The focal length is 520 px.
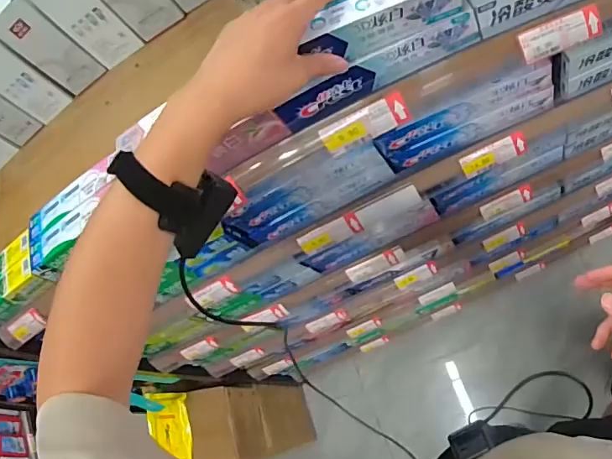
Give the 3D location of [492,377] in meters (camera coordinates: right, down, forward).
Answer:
(0.532, 0.454, 1.438)

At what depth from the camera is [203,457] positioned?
128.5 centimetres

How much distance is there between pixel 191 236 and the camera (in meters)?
0.435

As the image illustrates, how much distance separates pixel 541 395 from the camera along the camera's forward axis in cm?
130.6

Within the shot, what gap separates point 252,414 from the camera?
1.417 metres

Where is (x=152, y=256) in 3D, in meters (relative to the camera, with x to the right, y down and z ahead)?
(-0.118, 0.021, 0.379)

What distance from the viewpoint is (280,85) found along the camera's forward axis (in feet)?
1.335

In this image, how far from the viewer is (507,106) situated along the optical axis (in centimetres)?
59.0

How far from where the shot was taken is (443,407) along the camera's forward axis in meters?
1.628

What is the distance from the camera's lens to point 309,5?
41.6cm

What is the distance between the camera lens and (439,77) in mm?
523

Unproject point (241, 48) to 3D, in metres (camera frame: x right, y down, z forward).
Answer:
(-0.057, -0.136, 0.387)
